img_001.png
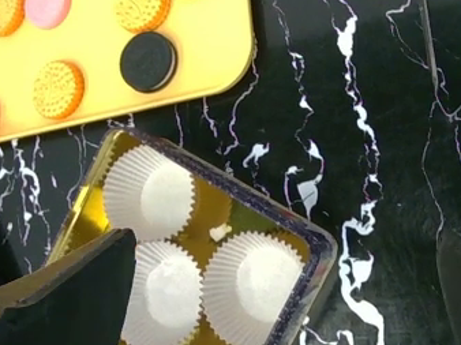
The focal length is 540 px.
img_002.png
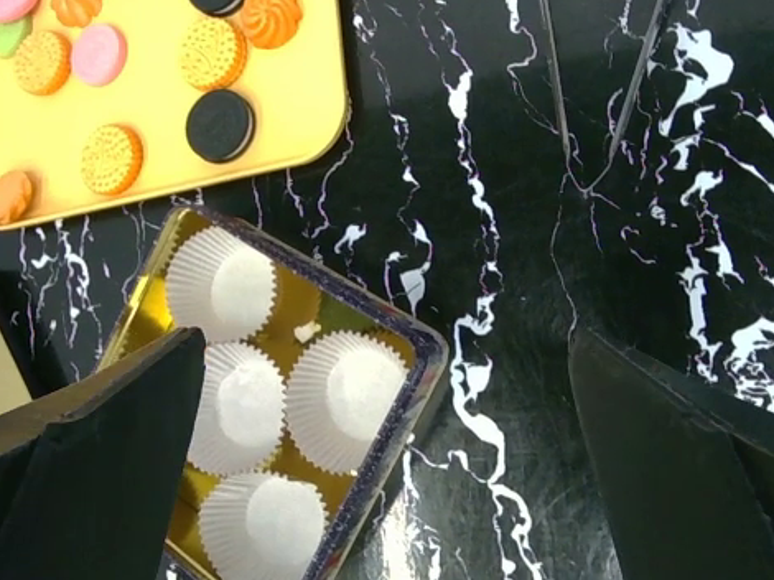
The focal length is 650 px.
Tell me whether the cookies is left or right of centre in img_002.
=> Left
